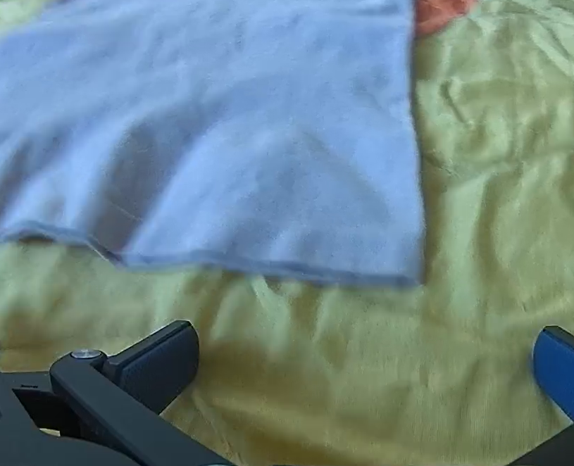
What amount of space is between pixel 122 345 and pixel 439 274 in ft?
0.35

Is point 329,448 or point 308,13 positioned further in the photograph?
point 308,13

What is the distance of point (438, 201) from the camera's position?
0.18 m

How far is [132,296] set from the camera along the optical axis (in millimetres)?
176

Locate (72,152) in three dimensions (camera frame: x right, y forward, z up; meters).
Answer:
(-0.102, 0.231, 0.036)

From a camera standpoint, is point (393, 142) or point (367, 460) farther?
point (393, 142)

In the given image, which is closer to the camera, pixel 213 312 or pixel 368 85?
pixel 213 312

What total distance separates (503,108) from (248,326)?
149 mm

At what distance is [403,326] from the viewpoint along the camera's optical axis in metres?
0.15

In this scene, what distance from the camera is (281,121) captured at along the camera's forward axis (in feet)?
0.74

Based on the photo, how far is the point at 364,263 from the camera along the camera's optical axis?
0.550 feet

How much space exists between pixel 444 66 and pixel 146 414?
23.0cm

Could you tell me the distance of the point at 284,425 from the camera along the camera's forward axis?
140 millimetres

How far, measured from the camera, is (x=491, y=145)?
20.2 cm

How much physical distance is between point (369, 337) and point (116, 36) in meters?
0.26

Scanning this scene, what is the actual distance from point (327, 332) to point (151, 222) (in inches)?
3.18

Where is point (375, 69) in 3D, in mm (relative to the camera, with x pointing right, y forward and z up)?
(42, 247, 81)

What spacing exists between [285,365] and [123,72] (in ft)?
0.66

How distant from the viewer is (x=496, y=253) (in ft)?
0.54

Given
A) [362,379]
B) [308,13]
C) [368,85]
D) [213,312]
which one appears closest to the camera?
[362,379]

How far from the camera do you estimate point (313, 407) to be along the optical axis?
142 millimetres

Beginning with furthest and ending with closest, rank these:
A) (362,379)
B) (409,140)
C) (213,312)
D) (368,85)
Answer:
(368,85), (409,140), (213,312), (362,379)

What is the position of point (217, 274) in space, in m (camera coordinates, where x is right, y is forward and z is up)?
(-0.024, 0.177, -0.014)
